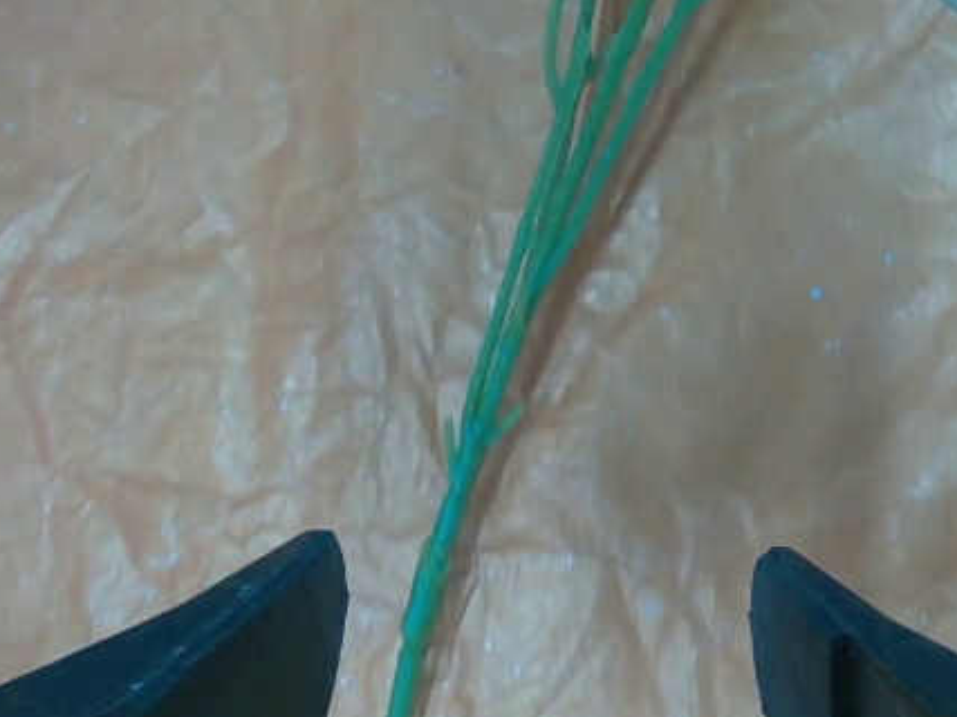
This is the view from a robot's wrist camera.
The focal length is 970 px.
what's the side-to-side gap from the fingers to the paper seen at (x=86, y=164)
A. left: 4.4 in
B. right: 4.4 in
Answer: A.
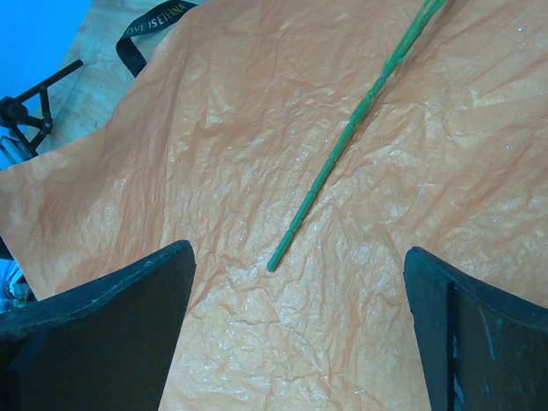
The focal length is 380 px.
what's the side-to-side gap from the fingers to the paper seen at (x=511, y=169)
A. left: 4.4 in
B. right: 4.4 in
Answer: B.
